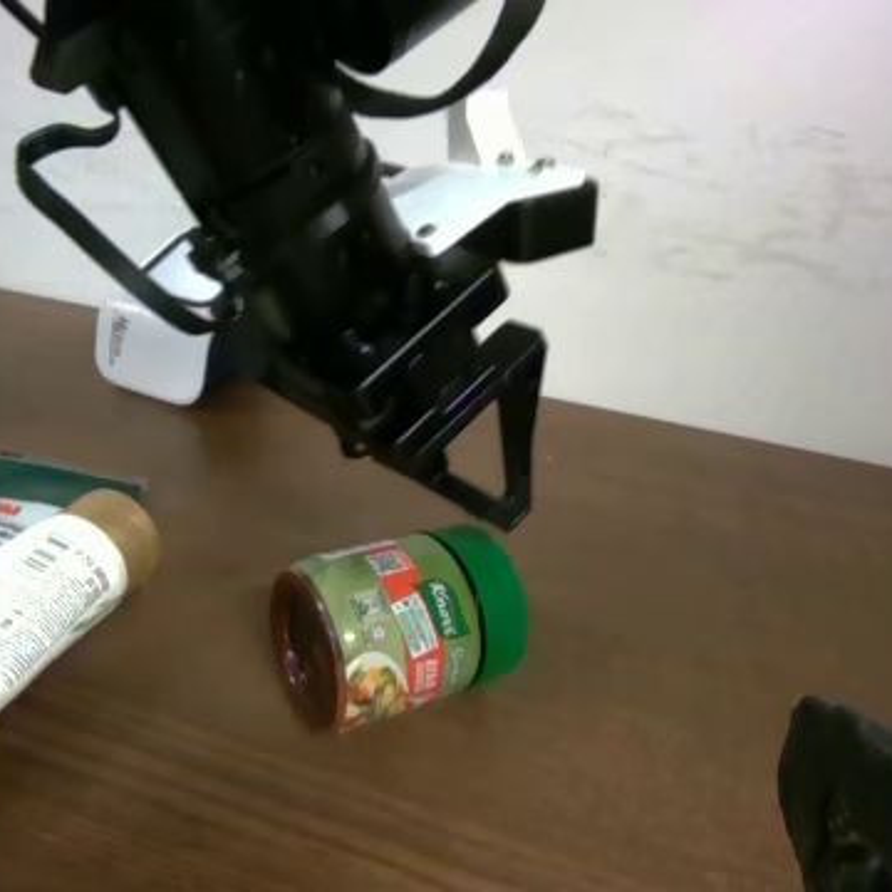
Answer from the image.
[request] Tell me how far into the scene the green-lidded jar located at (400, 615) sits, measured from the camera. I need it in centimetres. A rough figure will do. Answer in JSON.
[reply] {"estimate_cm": 29}
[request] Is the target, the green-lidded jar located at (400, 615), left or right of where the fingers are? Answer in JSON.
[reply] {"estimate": "right"}
